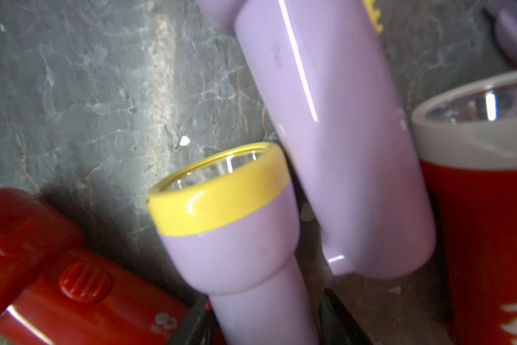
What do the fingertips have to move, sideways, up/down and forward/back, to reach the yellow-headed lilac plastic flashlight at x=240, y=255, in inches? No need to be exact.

I'd say 0 in to the left, 2 in up and 1 in back.

